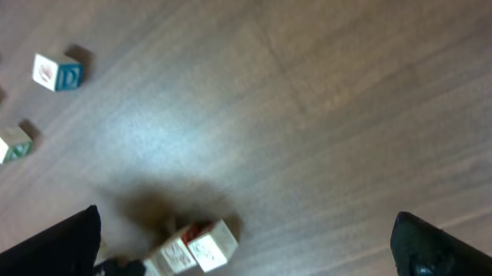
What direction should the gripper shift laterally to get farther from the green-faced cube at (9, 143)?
right
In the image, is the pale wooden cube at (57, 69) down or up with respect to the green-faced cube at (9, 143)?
up
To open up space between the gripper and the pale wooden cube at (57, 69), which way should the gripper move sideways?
right
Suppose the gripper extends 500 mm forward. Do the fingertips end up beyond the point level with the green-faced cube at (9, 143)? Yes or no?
yes
